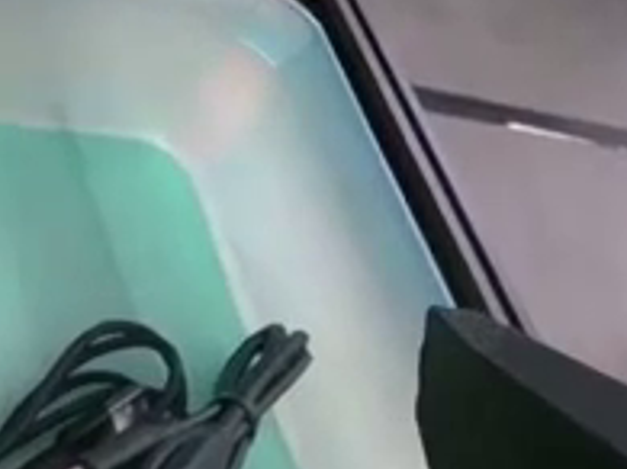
Can you tell me whether the point at (413, 319) or the point at (136, 85) is closer to the camera?
The point at (413, 319).

what depth is the point at (557, 184) at
2354 mm.

Which is farther away in this picture, the point at (406, 181) or the point at (413, 229)?
The point at (406, 181).

Work out whether the point at (422, 159) or the point at (319, 364) is the more distant one.
The point at (422, 159).

What's the distance between the point at (136, 85) and the point at (422, 159)?
125 mm.

